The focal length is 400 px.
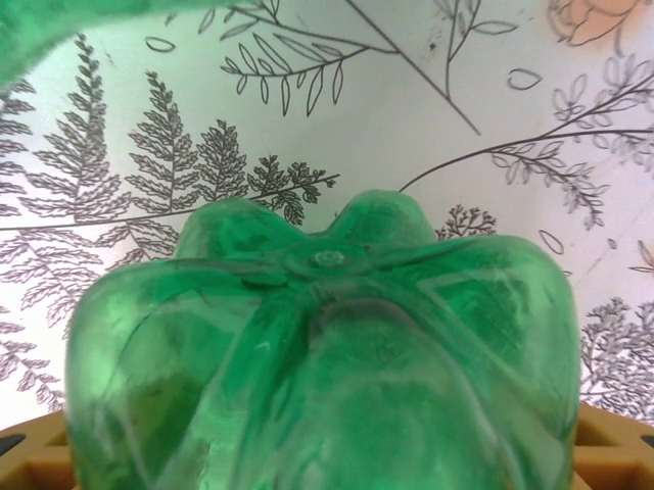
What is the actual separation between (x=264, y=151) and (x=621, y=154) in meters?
0.080

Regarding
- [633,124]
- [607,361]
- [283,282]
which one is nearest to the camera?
[283,282]

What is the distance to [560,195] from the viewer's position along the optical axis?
0.092m

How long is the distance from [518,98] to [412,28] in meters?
0.027

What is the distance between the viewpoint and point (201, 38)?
0.073m

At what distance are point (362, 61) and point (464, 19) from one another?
21 millimetres

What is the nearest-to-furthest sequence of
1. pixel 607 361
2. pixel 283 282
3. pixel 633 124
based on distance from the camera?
pixel 283 282
pixel 633 124
pixel 607 361

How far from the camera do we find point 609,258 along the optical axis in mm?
100

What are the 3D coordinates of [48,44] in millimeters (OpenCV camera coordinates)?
(-50, -36, 71)

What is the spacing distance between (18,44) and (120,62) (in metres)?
0.017

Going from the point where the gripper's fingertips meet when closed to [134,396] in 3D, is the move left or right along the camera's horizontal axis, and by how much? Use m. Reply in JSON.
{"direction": "left", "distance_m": 0.027}

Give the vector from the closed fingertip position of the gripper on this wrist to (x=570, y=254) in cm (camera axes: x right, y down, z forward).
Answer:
(5.9, -3.2, 0.5)

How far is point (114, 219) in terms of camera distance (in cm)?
8.3

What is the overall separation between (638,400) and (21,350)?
167mm

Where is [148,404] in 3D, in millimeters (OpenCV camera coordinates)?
(-25, 22, 55)

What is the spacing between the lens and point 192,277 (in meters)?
0.066

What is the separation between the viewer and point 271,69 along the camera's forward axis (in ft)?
0.250

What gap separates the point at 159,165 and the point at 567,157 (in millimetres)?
88

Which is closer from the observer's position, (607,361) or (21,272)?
(21,272)

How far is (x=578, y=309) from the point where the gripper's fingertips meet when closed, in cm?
6.8

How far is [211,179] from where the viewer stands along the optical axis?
0.082 meters

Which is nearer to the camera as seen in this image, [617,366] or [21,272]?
[21,272]

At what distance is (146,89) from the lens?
0.075 metres

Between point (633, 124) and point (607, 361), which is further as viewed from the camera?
point (607, 361)

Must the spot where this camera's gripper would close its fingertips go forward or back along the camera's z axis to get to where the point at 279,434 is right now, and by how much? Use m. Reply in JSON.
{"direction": "back", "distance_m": 0.043}

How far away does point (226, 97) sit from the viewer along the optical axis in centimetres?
7.7

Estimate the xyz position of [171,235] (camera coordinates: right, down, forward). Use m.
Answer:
(-0.033, -0.002, 0.086)
